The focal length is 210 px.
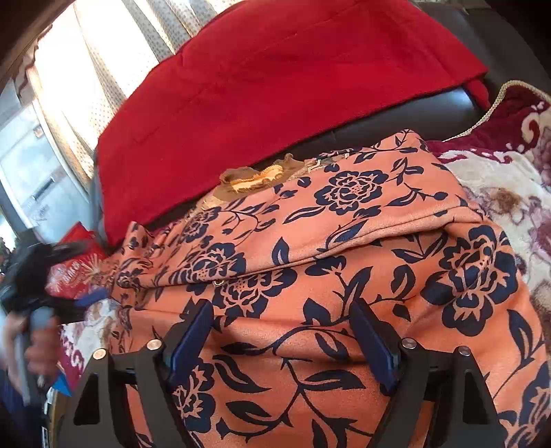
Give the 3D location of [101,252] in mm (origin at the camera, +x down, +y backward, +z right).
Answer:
(36, -560, -625)

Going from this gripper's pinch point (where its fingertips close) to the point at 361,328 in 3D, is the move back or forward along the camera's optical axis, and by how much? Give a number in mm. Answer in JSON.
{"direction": "back", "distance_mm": 40}

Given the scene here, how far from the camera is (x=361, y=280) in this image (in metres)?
0.12

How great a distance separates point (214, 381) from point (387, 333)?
109mm

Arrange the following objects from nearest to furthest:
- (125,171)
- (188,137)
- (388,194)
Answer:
(388,194) < (188,137) < (125,171)

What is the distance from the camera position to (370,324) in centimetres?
8.3

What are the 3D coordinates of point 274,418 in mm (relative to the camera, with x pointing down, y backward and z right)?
(93, -84, -2)

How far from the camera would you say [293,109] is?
1.051 ft

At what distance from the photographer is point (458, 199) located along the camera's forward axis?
0.10 m

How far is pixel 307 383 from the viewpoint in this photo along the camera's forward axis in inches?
3.65

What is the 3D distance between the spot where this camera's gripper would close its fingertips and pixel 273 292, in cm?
1.7

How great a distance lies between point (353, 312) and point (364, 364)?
1.14 inches

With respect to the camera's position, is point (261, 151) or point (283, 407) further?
point (261, 151)

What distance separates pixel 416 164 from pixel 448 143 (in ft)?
0.54

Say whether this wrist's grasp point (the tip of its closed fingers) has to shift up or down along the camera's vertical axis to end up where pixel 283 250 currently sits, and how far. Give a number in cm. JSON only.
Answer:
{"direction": "up", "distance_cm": 3.1}

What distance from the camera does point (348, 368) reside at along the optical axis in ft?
0.29

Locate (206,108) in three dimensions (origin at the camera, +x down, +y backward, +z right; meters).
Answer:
(-0.301, -0.392, -0.162)

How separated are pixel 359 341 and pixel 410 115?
0.34m

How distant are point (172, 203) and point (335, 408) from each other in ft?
1.73

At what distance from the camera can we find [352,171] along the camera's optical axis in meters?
0.19

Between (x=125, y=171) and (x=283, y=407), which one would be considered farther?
(x=125, y=171)

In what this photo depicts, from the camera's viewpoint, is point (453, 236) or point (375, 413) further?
point (453, 236)

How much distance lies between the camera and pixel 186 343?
0.08 metres

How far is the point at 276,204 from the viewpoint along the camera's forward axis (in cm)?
20.6

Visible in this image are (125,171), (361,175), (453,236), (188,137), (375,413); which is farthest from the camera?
(125,171)

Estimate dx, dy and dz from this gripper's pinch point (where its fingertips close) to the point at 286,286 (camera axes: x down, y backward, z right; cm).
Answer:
(-0.6, -1.5, 0.5)

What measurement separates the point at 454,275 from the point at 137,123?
0.78m
